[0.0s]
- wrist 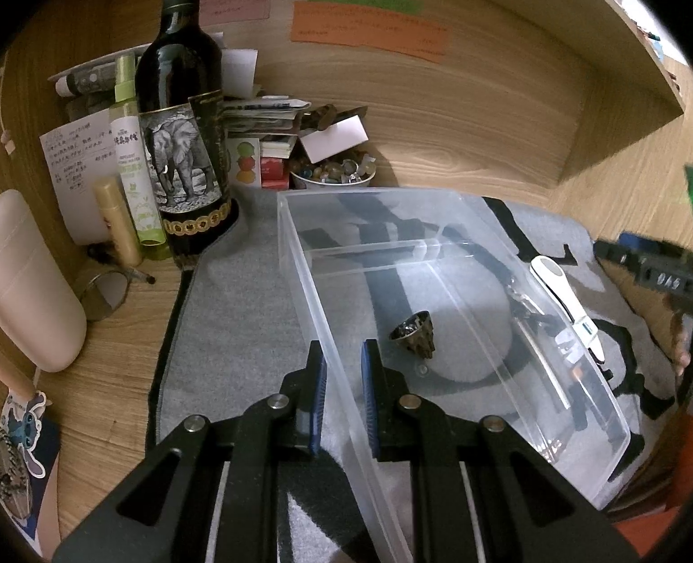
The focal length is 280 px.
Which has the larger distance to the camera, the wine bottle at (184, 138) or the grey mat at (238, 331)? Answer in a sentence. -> In terms of distance to the camera, between the wine bottle at (184, 138) and the grey mat at (238, 331) the larger belongs to the grey mat.
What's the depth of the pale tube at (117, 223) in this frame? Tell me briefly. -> The depth of the pale tube at (117, 223) is 19.8cm.
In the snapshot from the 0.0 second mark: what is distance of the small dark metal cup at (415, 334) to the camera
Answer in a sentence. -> The depth at the small dark metal cup at (415, 334) is 18.5cm.
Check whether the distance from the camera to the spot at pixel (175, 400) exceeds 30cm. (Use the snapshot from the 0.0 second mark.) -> No
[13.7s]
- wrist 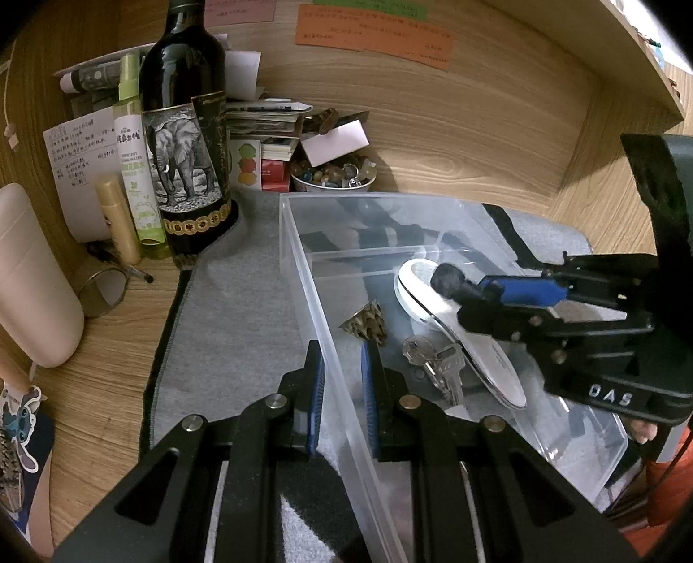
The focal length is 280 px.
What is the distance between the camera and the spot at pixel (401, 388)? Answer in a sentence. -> Along the camera's viewing axis, the spot at pixel (401, 388) is 8.7cm out.
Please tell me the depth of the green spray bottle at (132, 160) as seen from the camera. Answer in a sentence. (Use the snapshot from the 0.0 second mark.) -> Measured from the camera, the green spray bottle at (132, 160) is 17.2cm away.
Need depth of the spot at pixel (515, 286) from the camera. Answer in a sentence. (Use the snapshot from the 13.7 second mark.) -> The estimated depth of the spot at pixel (515, 286) from the camera is 14.4cm.
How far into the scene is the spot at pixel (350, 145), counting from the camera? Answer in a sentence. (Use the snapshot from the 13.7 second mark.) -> The spot at pixel (350, 145) has a depth from the camera of 29.2cm.
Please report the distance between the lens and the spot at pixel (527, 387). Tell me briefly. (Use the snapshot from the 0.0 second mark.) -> The depth of the spot at pixel (527, 387) is 18.6cm.
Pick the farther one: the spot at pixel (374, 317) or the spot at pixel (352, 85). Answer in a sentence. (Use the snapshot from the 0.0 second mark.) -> Of the spot at pixel (374, 317) and the spot at pixel (352, 85), the more remote from the camera is the spot at pixel (352, 85).
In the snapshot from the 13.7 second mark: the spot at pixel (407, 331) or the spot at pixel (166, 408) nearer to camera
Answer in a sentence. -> When the spot at pixel (407, 331) and the spot at pixel (166, 408) are compared by distance to the camera, the closer is the spot at pixel (166, 408).
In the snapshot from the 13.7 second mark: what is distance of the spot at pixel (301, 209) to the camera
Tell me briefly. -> The depth of the spot at pixel (301, 209) is 20.0cm.
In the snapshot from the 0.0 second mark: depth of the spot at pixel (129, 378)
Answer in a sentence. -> The z-distance from the camera to the spot at pixel (129, 378) is 15.8cm.
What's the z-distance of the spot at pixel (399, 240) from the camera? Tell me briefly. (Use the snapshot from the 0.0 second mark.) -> The depth at the spot at pixel (399, 240) is 26.2cm.
